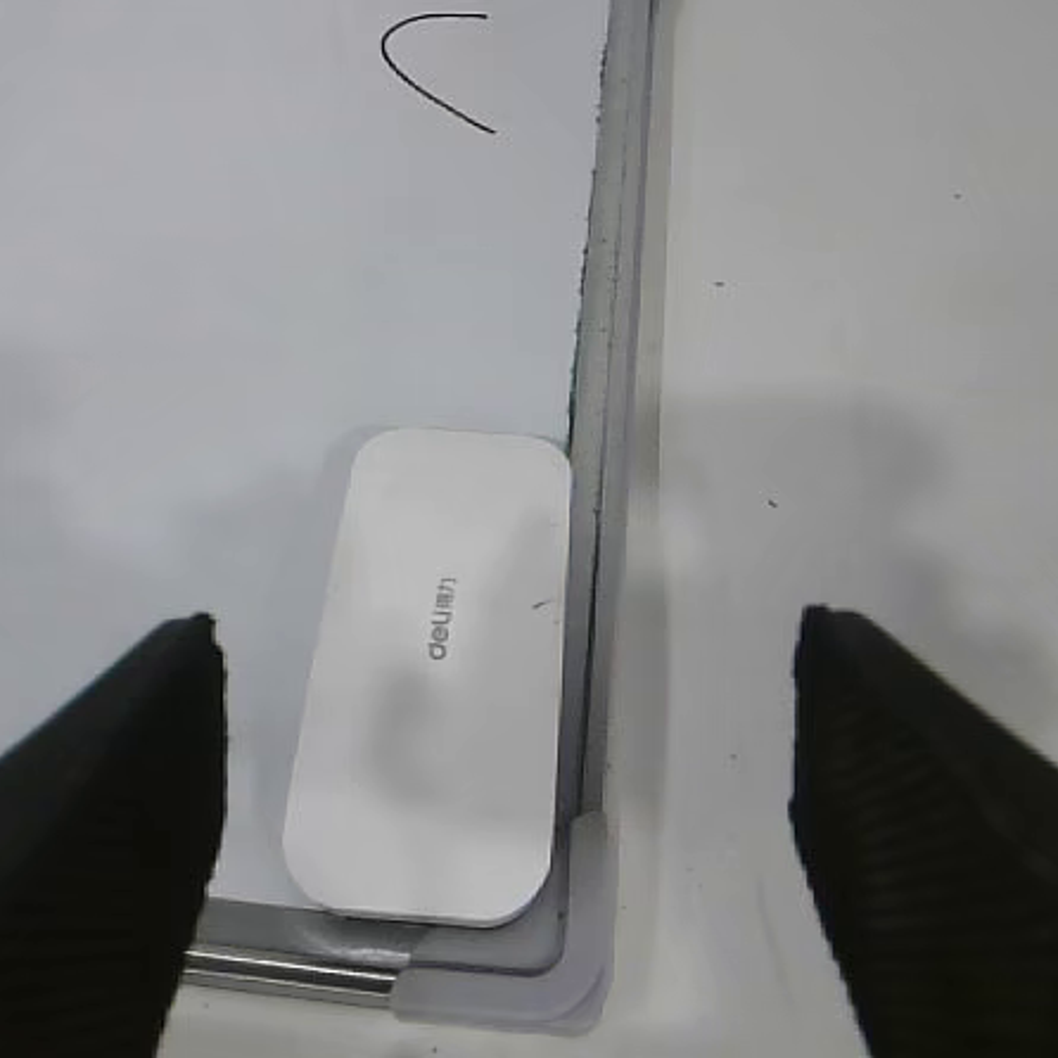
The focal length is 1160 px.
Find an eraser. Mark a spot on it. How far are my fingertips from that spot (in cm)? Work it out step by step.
Where the fingertips would meet: pixel (506, 689), depth ≈ 12.1 cm
Eraser: pixel (428, 710), depth ≈ 27.3 cm
Ahead = object depth − fingertip depth = 27.3 − 12.1 = 15.2 cm
Right of the fingertips ≈ -2.0 cm
Down from the fingertips ≈ 3.7 cm
Total distance = √(ahead² + right² + down²) = √(15.2² + (-2.0)² + 3.7²) = 15.8 cm
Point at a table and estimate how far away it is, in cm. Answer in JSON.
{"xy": [988, 276], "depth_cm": 42.0}
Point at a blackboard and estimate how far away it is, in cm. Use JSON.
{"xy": [606, 276], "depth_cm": 40.6}
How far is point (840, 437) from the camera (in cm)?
37.7
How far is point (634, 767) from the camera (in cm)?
31.1
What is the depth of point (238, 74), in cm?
46.0
